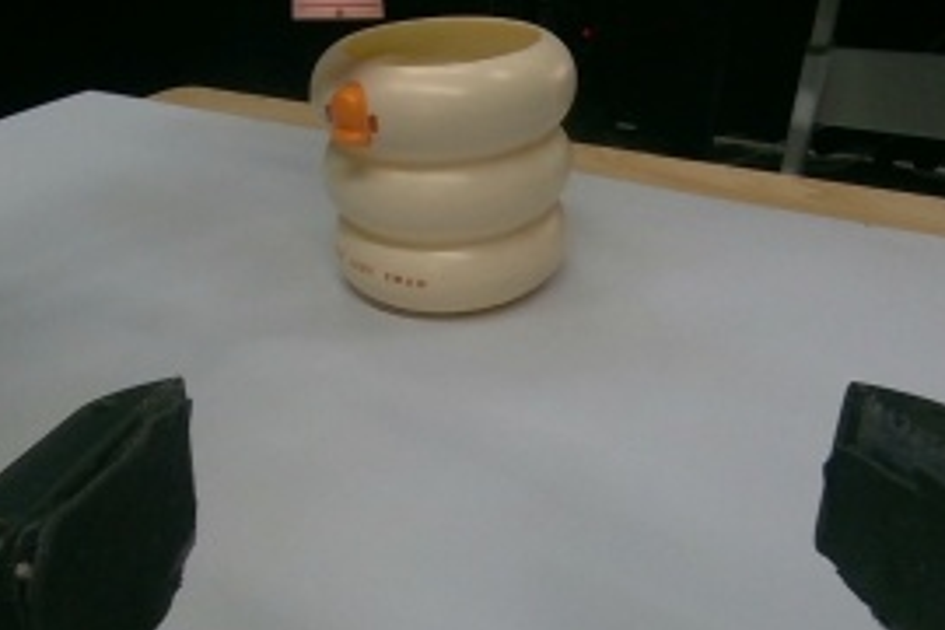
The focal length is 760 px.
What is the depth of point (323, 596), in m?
0.20
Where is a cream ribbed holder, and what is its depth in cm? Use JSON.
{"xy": [442, 92], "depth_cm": 26.1}
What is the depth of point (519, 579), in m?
0.21
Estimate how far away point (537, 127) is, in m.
0.28
